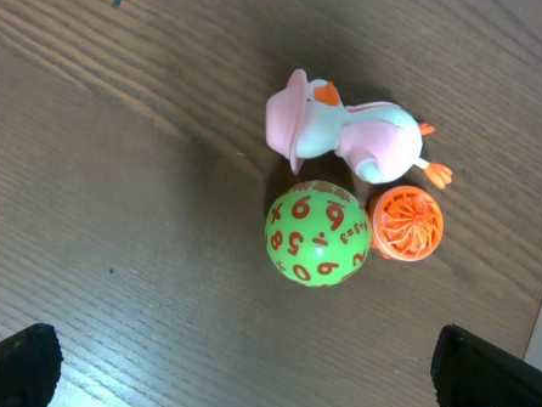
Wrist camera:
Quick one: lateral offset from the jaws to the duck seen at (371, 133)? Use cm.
For the duck seen at (371, 133): 8.4 cm to the right.
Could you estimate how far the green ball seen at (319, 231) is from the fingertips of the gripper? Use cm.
Estimated at 13.4 cm.
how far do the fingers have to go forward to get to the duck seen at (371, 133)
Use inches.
Still 6.9 in.
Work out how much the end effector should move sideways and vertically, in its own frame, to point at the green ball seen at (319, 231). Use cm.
In the gripper's own frame, pointing the fingers straight at the green ball seen at (319, 231) calls for a shift of 4.5 cm to the right and 3.7 cm down.
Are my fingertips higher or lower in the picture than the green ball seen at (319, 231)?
The fingertips are lower in the picture.
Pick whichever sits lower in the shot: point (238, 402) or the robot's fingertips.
Point (238, 402) is lower in the shot.
